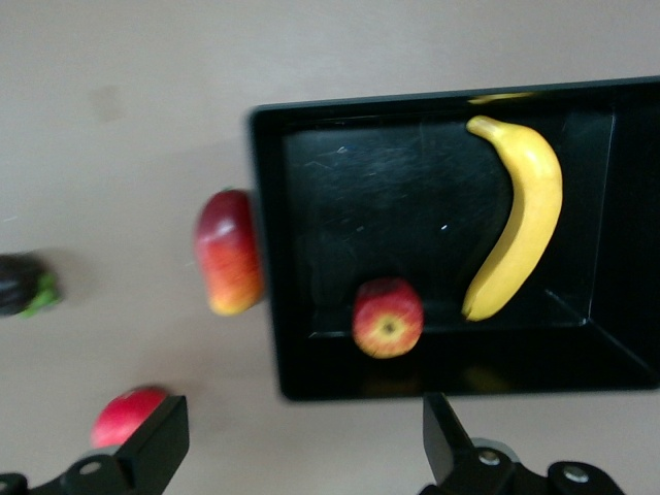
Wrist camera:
Looking at the apple at pixel (389, 317), how wide is it? Use a full sentence.
Answer: From the image, the width of the apple at pixel (389, 317) is estimated at 6.2 centimeters.
what depth is the banana at pixel (521, 217) at
Use a full sentence.
Answer: The camera sees the banana at pixel (521, 217) at a depth of 35.6 centimeters.
What depth would a depth sensor at the camera report for the box at pixel (351, 197)? Use a full sentence.
Answer: The box at pixel (351, 197) sits 38.6 centimeters from the camera.
What distance is the apple at pixel (389, 317) from the camera at? Use a full sentence.
Answer: The distance from the camera to the apple at pixel (389, 317) is 35.3 centimeters.
